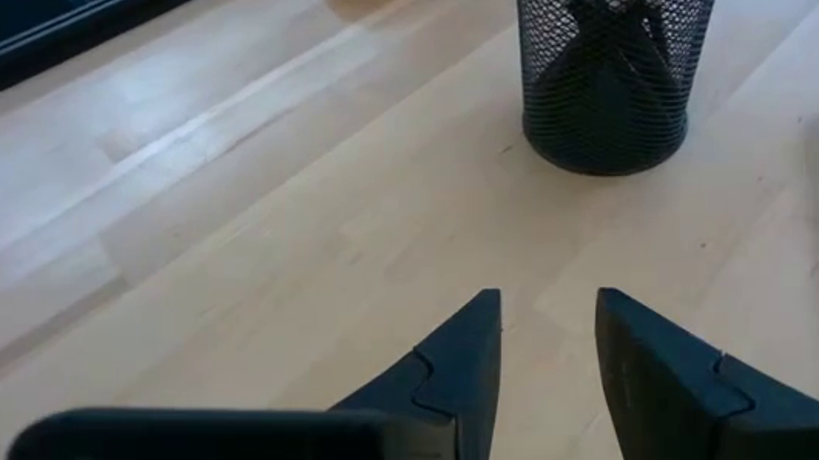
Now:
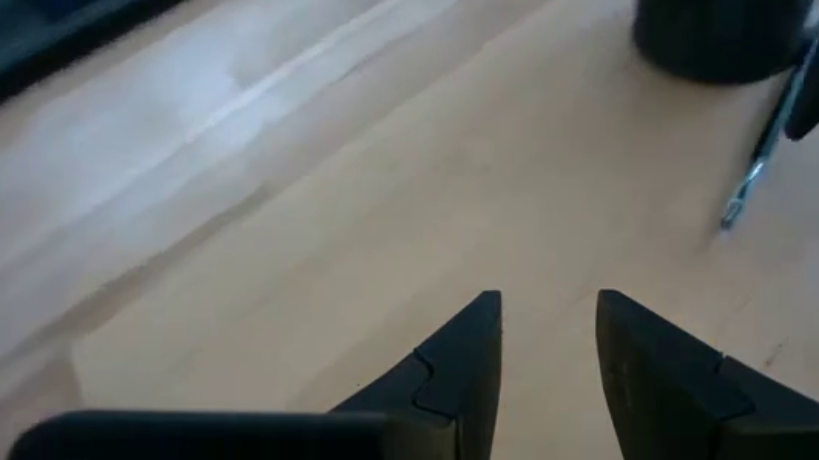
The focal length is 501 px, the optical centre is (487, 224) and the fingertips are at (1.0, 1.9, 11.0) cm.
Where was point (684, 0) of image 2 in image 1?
[566, 97]
